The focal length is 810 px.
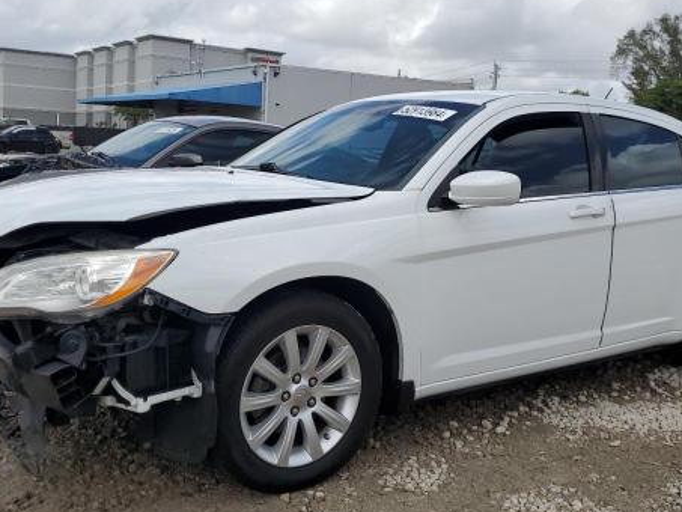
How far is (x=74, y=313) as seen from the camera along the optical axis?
2865mm

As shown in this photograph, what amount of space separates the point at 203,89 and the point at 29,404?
100 feet

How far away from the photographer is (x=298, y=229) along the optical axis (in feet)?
10.6

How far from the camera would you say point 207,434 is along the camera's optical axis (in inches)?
118

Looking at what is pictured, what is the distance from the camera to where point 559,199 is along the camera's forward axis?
401 cm

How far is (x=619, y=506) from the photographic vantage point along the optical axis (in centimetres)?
331

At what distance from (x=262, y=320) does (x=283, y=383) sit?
0.28m

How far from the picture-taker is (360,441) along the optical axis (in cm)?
345

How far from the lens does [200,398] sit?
2.96 metres

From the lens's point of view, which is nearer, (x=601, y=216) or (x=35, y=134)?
(x=601, y=216)

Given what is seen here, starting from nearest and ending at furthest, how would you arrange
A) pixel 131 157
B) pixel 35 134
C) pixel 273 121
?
pixel 131 157
pixel 273 121
pixel 35 134

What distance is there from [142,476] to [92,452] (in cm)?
33

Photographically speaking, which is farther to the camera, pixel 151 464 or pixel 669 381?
pixel 669 381

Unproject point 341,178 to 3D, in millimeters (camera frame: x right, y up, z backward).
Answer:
(1, 364, -3801)

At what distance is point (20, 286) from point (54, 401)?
0.47m

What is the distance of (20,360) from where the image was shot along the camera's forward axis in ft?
9.43

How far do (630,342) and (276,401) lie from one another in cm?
220

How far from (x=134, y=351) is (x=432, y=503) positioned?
1.35 meters

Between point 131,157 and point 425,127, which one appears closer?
point 425,127

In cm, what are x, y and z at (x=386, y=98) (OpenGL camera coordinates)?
(25, 88, -451)

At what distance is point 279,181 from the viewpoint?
12.2ft

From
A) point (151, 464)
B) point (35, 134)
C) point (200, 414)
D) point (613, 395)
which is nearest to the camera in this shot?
point (200, 414)

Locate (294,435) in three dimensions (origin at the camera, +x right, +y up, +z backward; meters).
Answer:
(-0.19, -0.72, -3.26)
